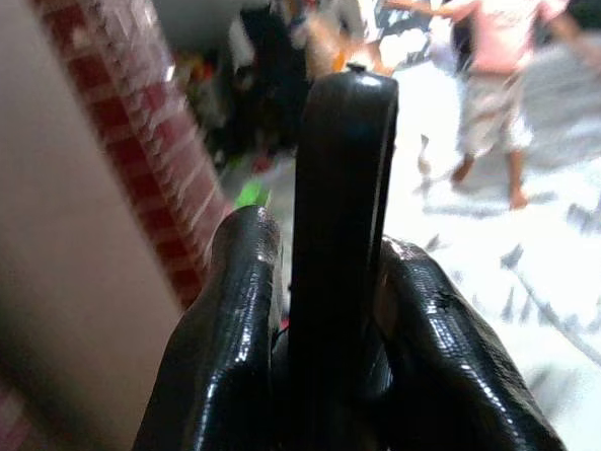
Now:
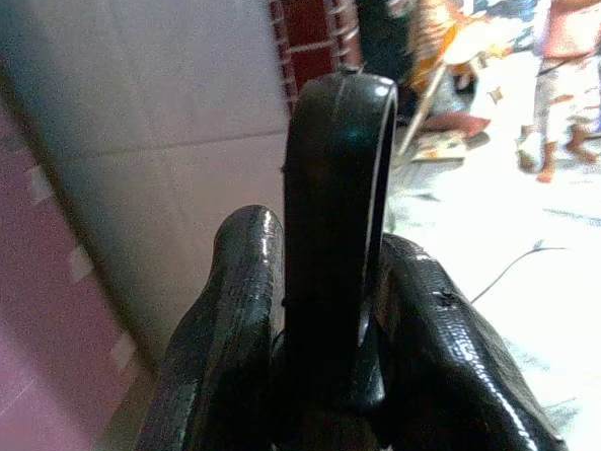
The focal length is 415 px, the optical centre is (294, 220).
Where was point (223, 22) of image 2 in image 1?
[46, 118]
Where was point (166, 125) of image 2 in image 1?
[21, 203]
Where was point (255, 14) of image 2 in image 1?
[70, 110]
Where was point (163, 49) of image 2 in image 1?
[1, 143]
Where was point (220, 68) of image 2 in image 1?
[54, 154]
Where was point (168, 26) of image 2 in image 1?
[1, 125]
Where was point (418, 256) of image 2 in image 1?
on the gripper
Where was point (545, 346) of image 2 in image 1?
hidden
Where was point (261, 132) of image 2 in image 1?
[102, 200]
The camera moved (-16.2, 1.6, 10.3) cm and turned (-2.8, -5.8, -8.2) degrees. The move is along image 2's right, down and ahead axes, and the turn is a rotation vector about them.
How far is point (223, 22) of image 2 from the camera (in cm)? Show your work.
Same point in image 1: (46, 118)
Lens distortion: small
Without the rotation = (46, 118) rotated by (2.8, 5.8, 8.2) degrees = (114, 72)
Parallax in x = 114 - 223 = -109 px
Pixels from centre = 114 - 294 = -180 px
Depth = (focal length * move right - pixels from centre * move ahead) / parallax = (415 * (-16.2) - (-180) * 10.3) / (-109) = (-6723 - (-1854)) / (-109) = -4869 / (-109) = 44.7 cm
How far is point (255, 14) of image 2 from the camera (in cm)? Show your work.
Same point in image 1: (70, 110)
Lens distortion: small
Without the rotation = (70, 110) rotated by (2.8, 5.8, 8.2) degrees = (137, 66)
Parallax in x = 137 - 255 = -118 px
Pixels from centre = 137 - 294 = -157 px
Depth = (focal length * move right - pixels from centre * move ahead) / parallax = (415 * (-16.2) - (-157) * 10.3) / (-118) = (-6723 - (-1617.1)) / (-118) = -5105.9 / (-118) = 43.3 cm
